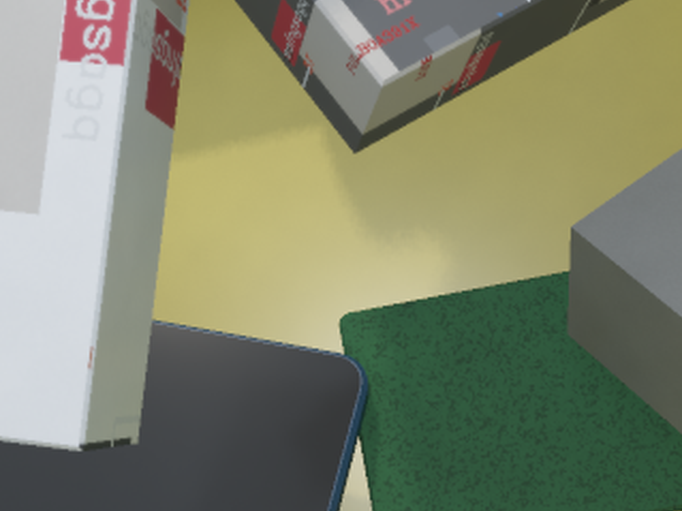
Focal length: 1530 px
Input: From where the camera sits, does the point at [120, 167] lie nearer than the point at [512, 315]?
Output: Yes.
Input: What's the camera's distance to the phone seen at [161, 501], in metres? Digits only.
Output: 0.410
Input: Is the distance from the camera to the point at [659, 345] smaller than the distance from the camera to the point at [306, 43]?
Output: No.
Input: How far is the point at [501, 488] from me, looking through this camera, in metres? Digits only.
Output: 0.422
